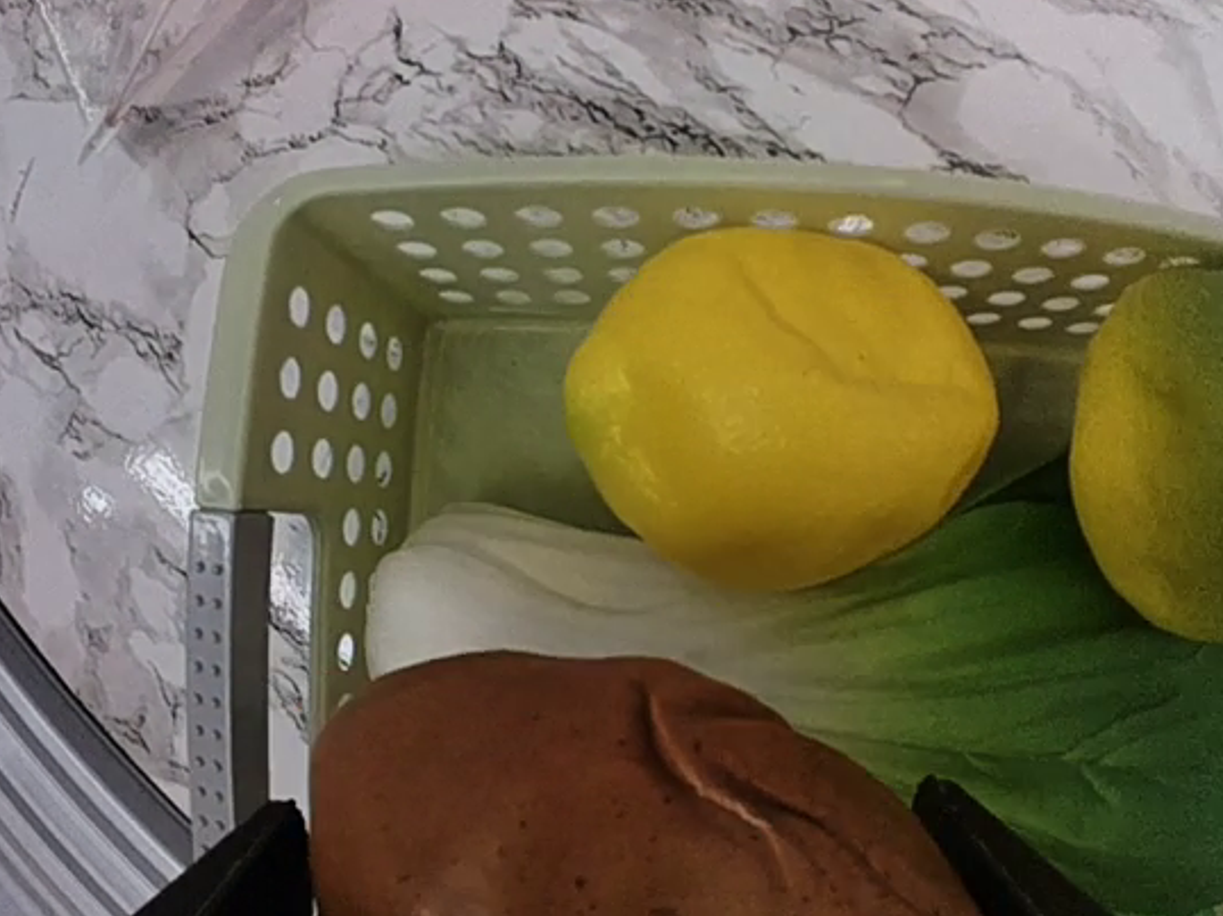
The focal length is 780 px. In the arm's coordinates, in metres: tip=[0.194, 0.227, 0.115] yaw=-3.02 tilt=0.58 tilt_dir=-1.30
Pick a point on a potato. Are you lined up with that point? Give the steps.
Potato: pixel (548, 830)
Where the gripper would land: (601, 846)
Offset right in the picture ≈ -0.003 m
Offset up in the picture ≈ 0.012 m
Picture right, in the arm's axes = (cos(yaw), sin(yaw)) = (cos(-3.02), sin(-3.02)) = (-0.993, -0.121)
Picture up, in the arm's axes = (-sin(yaw), cos(yaw)) = (0.121, -0.993)
Move = offset right * picture right + offset up * picture up = -0.003 * (-0.993, -0.121) + 0.012 * (0.121, -0.993) = (0.004, -0.012) m
New position = tip + move = (0.194, 0.227) + (0.004, -0.012) = (0.198, 0.215) m
Distance to move = sqrt(0.004^2 + (-0.012)^2) = 0.013 m
Lined up (within 0.02 m)? 0.013 < 0.02, so yes
